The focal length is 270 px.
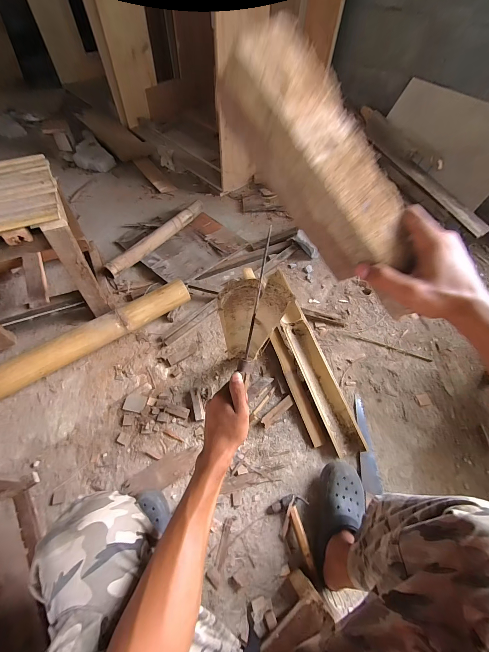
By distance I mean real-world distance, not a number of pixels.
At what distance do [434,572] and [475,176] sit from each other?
152.0 cm

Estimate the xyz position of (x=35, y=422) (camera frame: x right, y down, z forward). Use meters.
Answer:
(-0.627, 0.291, 0.798)

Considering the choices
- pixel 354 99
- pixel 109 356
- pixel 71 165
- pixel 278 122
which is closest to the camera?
pixel 278 122

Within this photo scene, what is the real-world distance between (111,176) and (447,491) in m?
2.03

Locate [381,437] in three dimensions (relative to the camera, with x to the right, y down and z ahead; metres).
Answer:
(0.431, 0.353, 0.839)

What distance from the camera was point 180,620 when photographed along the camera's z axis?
0.27m

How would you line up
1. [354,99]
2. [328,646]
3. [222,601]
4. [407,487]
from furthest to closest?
[354,99] → [407,487] → [222,601] → [328,646]

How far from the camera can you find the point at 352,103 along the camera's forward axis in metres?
1.37

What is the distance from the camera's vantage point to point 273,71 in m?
0.23

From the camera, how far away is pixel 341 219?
0.895ft

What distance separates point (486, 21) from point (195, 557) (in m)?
1.90

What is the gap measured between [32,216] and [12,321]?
1.263 ft

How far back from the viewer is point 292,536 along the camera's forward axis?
704 mm

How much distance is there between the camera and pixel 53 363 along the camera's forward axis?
32.96 inches

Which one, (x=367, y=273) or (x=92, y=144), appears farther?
(x=92, y=144)

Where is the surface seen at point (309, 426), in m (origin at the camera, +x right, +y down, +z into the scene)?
(0.203, 0.315, 0.834)

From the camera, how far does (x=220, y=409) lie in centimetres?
40.4

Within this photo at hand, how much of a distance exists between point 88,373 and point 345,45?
179.2 centimetres

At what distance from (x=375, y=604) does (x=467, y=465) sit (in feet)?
2.12

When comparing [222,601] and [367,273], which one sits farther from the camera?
[222,601]

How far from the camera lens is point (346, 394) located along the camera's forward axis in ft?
2.97

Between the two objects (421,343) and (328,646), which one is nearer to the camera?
(328,646)

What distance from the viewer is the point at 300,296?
107.2cm
